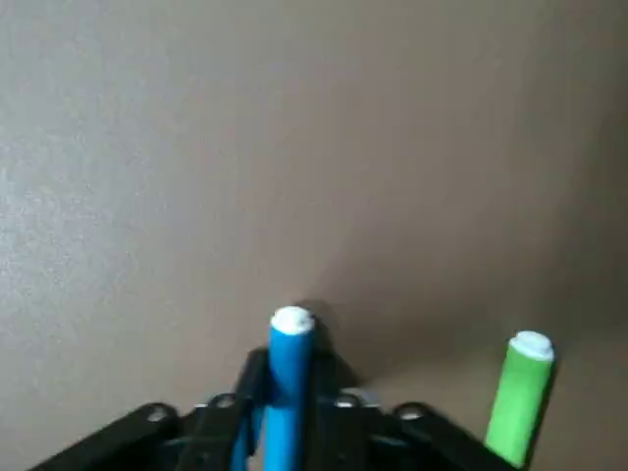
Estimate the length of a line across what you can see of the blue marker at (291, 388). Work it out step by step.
True size ≈ 1.3 cm
Edge pixels: (271, 387), (305, 390)
Apparent size = sqrt((305 - 271)^2 + (390 - 387)^2) = 34 px
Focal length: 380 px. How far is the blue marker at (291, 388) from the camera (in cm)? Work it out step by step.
Distance from the camera = focal length * true size / apparent size = 380 * 1.3 / 34 = 14.5 cm
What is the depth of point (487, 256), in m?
0.142
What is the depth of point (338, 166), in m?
0.135
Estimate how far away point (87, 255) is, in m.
0.146
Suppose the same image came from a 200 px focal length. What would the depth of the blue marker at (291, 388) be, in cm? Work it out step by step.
Distance from the camera = focal length * true size / apparent size = 200 * 1.3 / 34 = 7.6 cm
